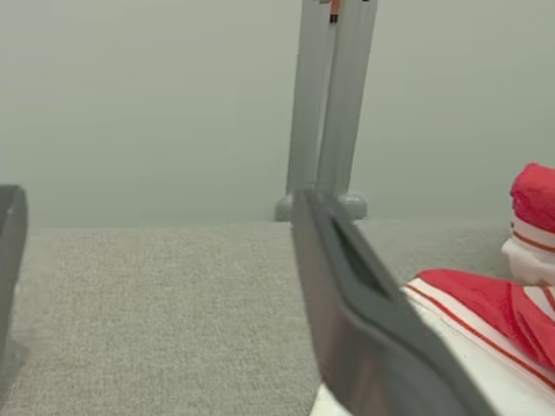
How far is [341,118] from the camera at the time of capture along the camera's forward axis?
2.490ft

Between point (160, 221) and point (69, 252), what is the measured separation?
1.151 ft

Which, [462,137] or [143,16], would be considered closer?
[143,16]

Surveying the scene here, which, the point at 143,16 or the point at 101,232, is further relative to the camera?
the point at 143,16

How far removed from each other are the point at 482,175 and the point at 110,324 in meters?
0.592

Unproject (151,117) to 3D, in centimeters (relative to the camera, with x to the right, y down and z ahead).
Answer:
(-13.5, -9.9, 70.2)

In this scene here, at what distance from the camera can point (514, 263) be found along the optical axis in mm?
402

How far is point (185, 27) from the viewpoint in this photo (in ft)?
2.189

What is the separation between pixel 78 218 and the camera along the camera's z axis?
0.736m

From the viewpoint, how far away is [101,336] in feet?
1.095

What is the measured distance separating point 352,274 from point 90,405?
0.236 m

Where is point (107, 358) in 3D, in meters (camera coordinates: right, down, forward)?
(-0.083, 0.074, 0.319)

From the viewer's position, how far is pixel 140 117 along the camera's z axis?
0.700m

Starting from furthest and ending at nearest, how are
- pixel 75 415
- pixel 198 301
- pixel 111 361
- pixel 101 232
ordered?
1. pixel 101 232
2. pixel 198 301
3. pixel 111 361
4. pixel 75 415

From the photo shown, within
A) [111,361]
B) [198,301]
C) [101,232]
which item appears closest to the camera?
[111,361]

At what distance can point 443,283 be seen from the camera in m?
0.386

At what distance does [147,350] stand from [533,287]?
212 millimetres

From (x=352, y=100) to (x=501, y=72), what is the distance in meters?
0.163

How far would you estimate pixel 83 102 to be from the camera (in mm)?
676

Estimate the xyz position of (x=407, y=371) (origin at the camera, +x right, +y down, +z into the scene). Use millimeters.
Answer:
(14, 18, 78)

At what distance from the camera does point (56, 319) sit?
343 mm

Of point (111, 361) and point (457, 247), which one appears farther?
point (457, 247)

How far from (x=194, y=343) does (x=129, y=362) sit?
35 millimetres
